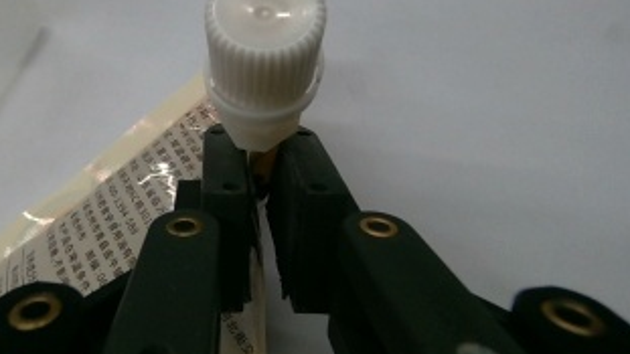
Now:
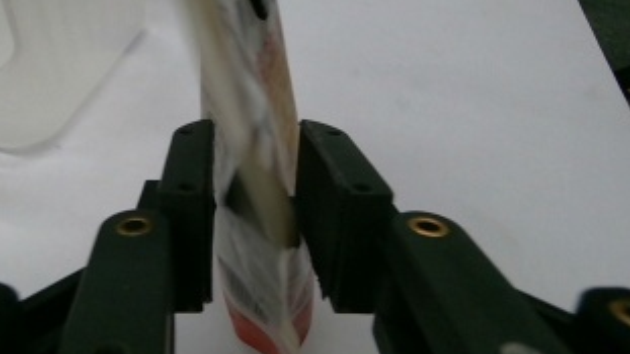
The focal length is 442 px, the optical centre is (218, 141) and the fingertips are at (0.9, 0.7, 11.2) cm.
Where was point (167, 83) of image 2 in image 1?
[71, 101]
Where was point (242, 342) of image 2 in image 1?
out of view
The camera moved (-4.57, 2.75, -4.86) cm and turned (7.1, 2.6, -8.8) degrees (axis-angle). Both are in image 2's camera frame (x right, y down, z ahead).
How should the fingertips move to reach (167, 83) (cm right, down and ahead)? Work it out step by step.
In image 1: (71, 101)
Lens distortion: small
Corrected for the turn = (71, 101) rotated by (-7.1, -2.6, 8.8) degrees = (53, 132)
Shift in x = 53 - 167 = -114 px
Pixels from centre = 53 - 218 = -165 px
Depth = (focal length · move right - pixels from centre · move ahead) / shift = (442 · (-4.57) - (-165) · (-4.86)) / (-114) = (-2019.94 - 801.9) / (-114) = -2821.84 / (-114) = 24.8 cm
Right of the camera = (x - centre x) · depth / focal length = (167 - 218) · 24.8 / 442 = -2.9 cm
Down from the camera = (y - centre y) · depth / focal length = (83 - 141) · 24.8 / 442 = -3.3 cm
From the fingertips = (right, down, depth) - fingertips = (-2.9, -3.3, 24.8) - (0.9, 0.7, 11.2) = (-3.8, -4.0, 13.6) cm
Between the fingers? no
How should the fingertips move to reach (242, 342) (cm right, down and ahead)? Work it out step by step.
In image 1: out of view, so can't triangulate
Estimated depth ≈ 14.5 cm
Right of the camera = (x - centre x) · depth / focal length = (242 - 218) · 14.5 / 442 = 0.8 cm
Down from the camera = (y - centre y) · depth / focal length = (342 - 141) · 14.5 / 442 = 6.6 cm
From the fingertips = (right, down, depth) - fingertips = (0.8, 6.6, 14.5) - (0.9, 0.7, 11.2) = (-0.1, 5.9, 3.3) cm
Between the fingers? no
